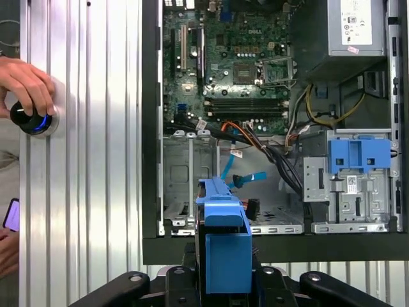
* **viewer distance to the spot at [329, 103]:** 19.8 in
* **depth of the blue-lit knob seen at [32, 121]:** 18.1 in
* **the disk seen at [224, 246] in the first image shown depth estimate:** 4.3 in
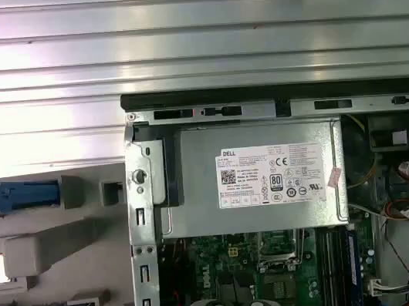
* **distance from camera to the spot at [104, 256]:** 14.3 in
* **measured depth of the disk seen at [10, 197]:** 10.0 in
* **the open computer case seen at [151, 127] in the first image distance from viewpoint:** 13.0 in
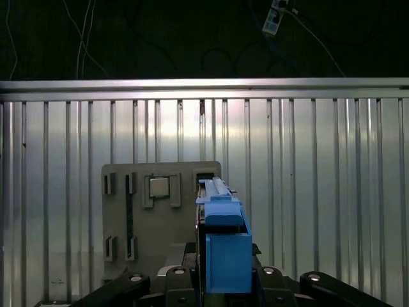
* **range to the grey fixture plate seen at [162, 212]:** 17.3 in
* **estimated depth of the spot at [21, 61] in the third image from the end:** 18.6 in
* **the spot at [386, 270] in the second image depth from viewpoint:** 14.2 in
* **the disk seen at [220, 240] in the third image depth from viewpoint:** 4.5 in
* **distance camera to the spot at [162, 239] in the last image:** 17.3 in
